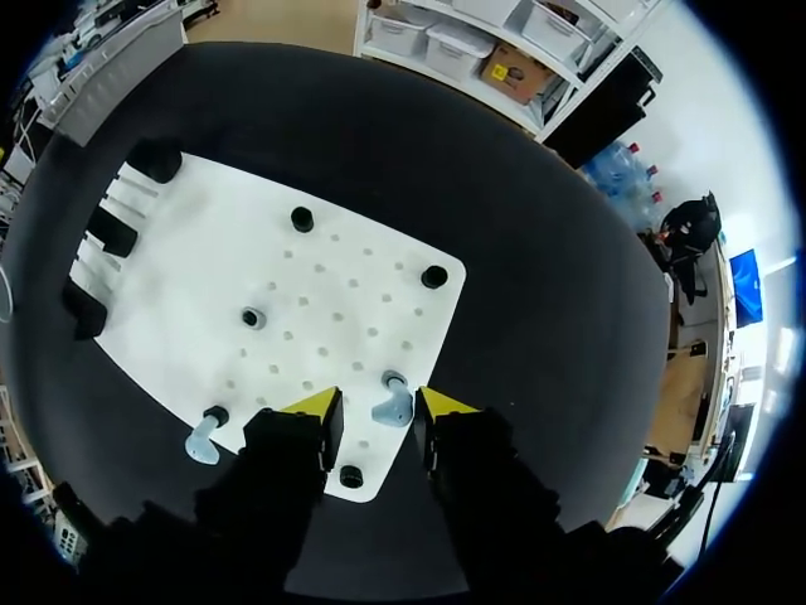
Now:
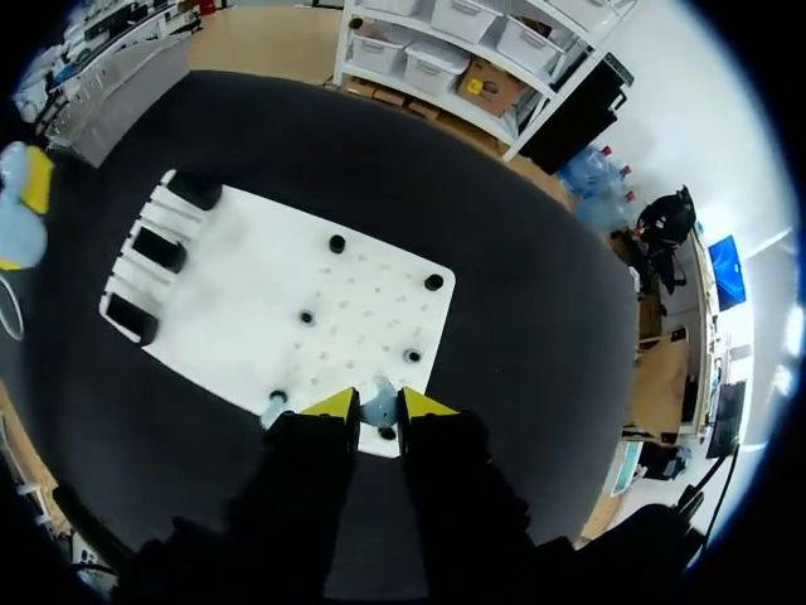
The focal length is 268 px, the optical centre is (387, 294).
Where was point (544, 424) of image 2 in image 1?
[559, 460]
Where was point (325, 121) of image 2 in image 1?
[314, 80]
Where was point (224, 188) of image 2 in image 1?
[185, 156]
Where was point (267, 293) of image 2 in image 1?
[213, 281]
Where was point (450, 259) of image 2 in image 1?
[457, 248]
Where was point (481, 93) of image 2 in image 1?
[506, 80]
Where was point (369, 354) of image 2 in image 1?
[336, 372]
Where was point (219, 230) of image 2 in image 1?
[174, 205]
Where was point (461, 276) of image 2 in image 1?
[472, 270]
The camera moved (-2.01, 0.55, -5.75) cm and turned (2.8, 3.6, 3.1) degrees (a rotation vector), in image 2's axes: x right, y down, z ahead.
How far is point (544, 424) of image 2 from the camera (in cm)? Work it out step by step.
Match in image 1: (559, 460)
Lens distortion: too large to triangulate
Estimated depth ≈ 21.4 cm
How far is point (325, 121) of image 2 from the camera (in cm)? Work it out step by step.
Match in image 1: (314, 80)
Lens distortion: too large to triangulate
Estimated depth ≈ 23.7 cm
